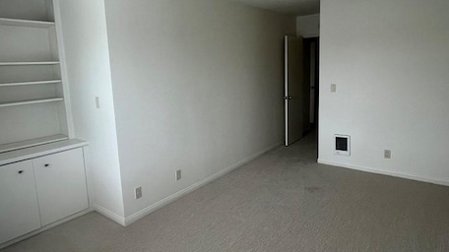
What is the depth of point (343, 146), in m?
4.21
